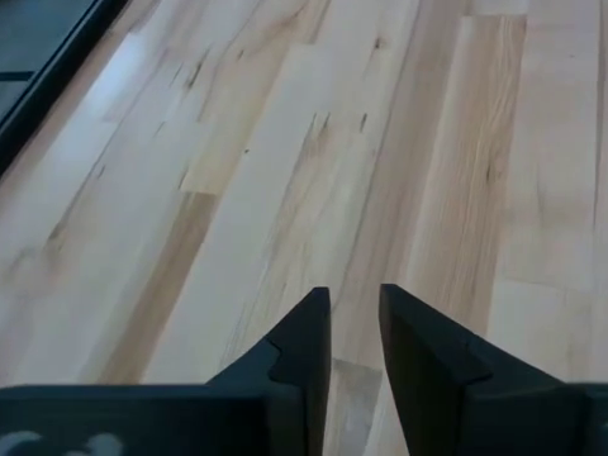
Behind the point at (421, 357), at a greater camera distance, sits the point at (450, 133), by 185 millimetres.
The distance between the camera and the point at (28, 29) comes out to 2313 millimetres.
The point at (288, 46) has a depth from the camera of 347 millimetres.
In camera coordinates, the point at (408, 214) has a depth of 238 millimetres.
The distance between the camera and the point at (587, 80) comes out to 249 millimetres.
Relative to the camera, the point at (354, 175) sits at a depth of 262 millimetres.
